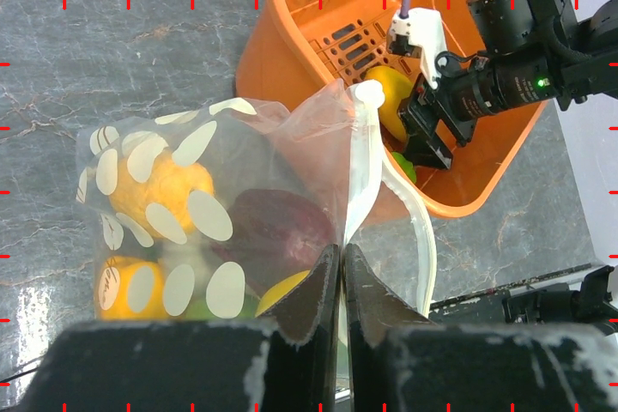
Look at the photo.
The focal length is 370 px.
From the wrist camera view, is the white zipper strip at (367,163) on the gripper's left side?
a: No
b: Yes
a: No
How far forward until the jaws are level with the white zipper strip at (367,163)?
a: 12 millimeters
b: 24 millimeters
b: 24 millimeters
